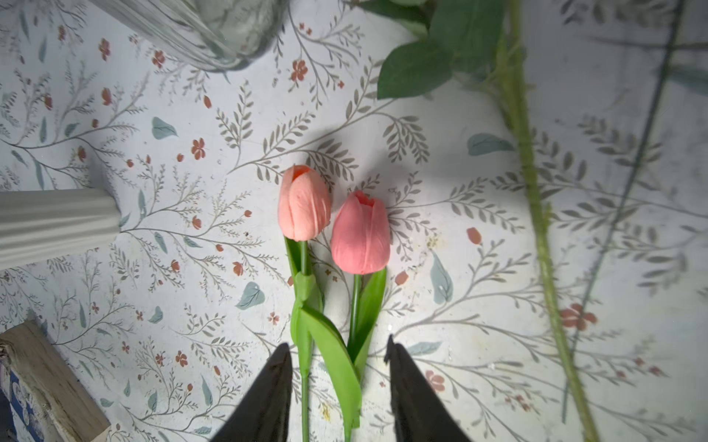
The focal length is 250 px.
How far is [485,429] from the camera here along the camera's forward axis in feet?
0.513

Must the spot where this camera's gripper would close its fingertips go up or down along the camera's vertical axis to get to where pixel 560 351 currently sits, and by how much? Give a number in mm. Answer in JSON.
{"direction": "down", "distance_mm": 18}

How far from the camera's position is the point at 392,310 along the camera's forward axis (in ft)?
0.550

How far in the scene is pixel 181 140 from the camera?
215 mm

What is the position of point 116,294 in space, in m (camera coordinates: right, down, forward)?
(-0.257, 0.082, 0.280)

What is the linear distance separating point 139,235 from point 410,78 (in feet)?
0.938

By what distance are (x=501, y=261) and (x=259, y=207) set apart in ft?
0.550

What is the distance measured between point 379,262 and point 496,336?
85mm

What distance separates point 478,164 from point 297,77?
0.127 metres

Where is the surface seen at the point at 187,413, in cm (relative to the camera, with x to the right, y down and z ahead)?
(-16.6, 19.5, 26.3)

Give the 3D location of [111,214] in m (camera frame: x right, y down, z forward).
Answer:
(-0.236, -0.002, 0.251)

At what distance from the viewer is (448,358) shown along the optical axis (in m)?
0.159

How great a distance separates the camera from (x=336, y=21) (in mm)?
154

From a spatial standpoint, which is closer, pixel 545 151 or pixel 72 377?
pixel 545 151

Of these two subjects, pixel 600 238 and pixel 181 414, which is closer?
pixel 600 238

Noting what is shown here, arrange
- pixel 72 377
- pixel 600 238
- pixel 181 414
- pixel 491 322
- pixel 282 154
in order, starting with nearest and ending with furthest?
pixel 600 238 → pixel 491 322 → pixel 282 154 → pixel 181 414 → pixel 72 377

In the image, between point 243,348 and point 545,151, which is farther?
point 243,348

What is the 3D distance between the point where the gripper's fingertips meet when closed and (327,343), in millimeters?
52

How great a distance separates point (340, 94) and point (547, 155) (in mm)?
120

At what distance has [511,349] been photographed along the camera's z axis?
14.5 cm

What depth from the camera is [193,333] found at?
243mm

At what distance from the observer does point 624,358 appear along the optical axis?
0.127m

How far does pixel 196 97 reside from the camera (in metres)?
0.203

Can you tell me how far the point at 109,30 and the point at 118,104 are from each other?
62 mm

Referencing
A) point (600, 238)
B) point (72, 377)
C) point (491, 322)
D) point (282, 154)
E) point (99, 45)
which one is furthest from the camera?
point (72, 377)

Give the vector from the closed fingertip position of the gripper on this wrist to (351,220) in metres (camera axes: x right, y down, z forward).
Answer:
(0.004, -0.049, 0.034)

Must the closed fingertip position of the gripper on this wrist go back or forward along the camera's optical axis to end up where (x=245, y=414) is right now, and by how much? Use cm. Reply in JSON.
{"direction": "back", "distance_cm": 3.3}
